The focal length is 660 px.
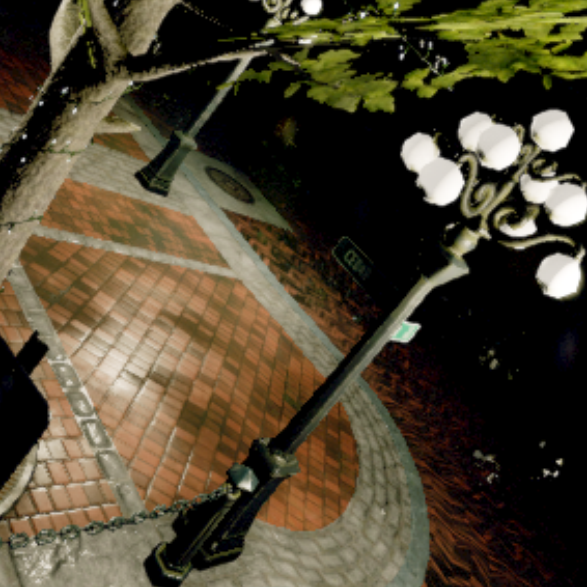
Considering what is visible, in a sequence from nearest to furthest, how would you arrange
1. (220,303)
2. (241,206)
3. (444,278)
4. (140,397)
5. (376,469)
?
1. (444,278)
2. (140,397)
3. (376,469)
4. (220,303)
5. (241,206)

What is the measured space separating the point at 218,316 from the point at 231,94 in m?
13.6

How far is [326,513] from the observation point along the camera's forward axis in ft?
20.5

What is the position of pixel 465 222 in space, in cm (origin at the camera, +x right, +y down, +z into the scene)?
(105, -43, 388)

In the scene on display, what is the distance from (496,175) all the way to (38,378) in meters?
21.6

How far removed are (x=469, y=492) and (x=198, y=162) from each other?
7.30m

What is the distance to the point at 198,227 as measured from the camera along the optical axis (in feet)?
31.1

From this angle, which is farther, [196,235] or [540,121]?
[196,235]

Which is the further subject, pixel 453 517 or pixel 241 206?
pixel 241 206

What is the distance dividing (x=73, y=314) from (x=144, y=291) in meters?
1.11

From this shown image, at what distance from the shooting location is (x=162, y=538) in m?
4.73

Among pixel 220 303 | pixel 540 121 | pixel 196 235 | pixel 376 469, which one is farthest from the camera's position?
pixel 196 235

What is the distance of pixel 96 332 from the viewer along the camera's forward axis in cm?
610

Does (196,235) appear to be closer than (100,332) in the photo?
No

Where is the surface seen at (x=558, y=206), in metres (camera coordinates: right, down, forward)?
(1.50, -0.49, 3.52)

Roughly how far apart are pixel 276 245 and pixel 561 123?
26.2ft

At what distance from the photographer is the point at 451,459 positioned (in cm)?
894

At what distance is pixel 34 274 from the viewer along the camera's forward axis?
6244 mm

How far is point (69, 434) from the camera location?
5.00 meters

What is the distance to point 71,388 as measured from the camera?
5.34m

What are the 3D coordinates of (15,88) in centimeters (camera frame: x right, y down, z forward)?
(-361, -279, 936)

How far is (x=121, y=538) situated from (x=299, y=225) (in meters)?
9.27

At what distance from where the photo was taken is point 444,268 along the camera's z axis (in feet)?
12.8
